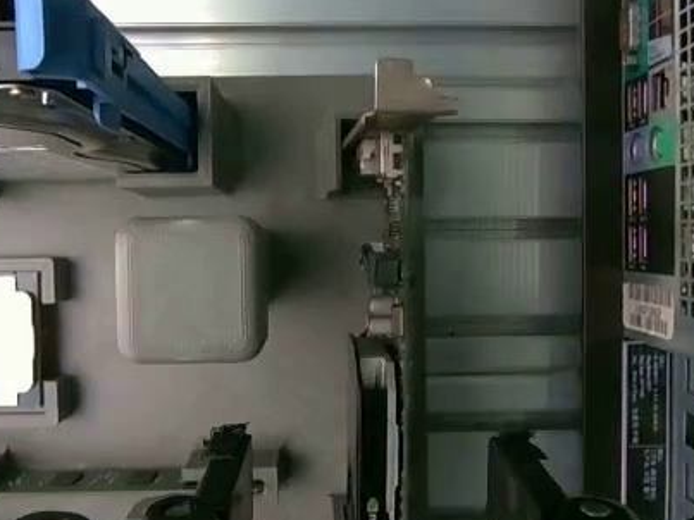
Give me the range from the camera to the spot at (670, 31).

226 millimeters.

does the spot at (329, 314) sit closer to the lens than the spot at (131, 95) does
Return a boolean.

False

Please identify which of the spot at (488, 331) and the spot at (393, 359) is nearest the camera.

The spot at (393, 359).

What is the depth value of the spot at (297, 271)?

273 millimeters.

How far is the spot at (126, 402) from me, looking through this camera?

272 millimeters.

Compute the norm of the vector from the spot at (670, 31) to the spot at (131, 95).

177 millimeters.

